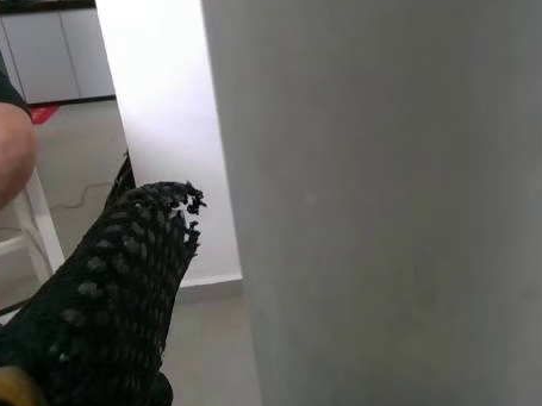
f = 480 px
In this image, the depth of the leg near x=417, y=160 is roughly 56 millimeters.
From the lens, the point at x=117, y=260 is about 72 millimeters away.
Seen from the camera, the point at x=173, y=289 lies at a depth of 86 millimeters.
